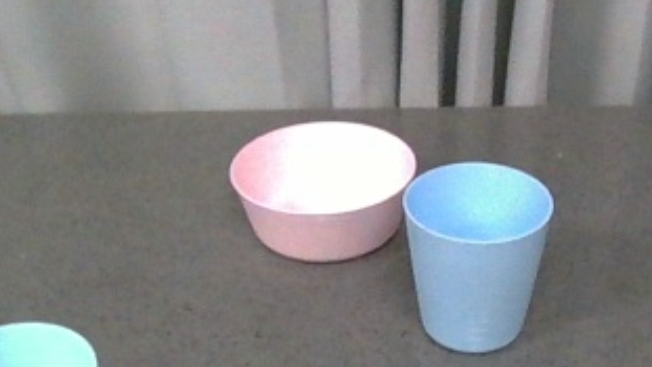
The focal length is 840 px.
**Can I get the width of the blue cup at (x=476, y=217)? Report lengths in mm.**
I'd say 65 mm.

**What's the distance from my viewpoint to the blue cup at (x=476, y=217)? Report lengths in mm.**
About 472 mm.

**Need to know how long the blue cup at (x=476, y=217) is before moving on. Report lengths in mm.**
Somewhere around 104 mm.

